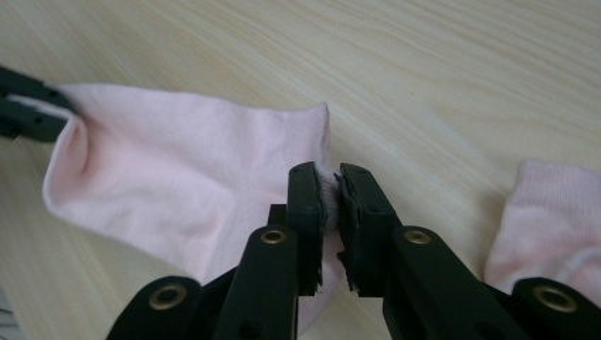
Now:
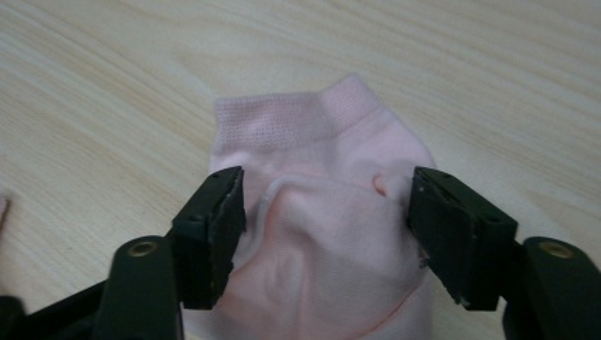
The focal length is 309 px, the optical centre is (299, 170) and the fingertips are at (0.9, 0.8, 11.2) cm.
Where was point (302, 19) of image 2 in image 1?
[556, 91]
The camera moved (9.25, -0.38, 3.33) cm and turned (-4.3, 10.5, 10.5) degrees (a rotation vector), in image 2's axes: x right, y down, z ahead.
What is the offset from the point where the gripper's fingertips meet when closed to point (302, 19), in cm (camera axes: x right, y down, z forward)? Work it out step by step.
Same point in image 1: (556, 91)
Lens distortion: small
Without the rotation = (556, 91) rotated by (4.3, -10.5, -10.5) degrees = (459, 40)
Shift in x = 459 - 302 = 157 px
Pixels from centre = 459 - 299 = 160 px
Depth = (focal length * move right - pixels from centre * move ahead) / shift = (309 * 9.25 - 160 * 3.33) / 157 = (2858.25 - 532.8) / 157 = 2325.45 / 157 = 14.8 cm
Right of the camera = (x - centre x) * depth / focal length = (302 - 299) * 14.8 / 309 = 0.1 cm
Down from the camera = (y - centre y) * depth / focal length = (19 - 170) * 14.8 / 309 = -7.2 cm
From the fingertips = (right, down, depth) - fingertips = (0.1, -7.2, 14.8) - (0.9, 0.8, 11.2) = (-0.8, -8.0, 3.6) cm
Would the fingertips close on that exact spot? no
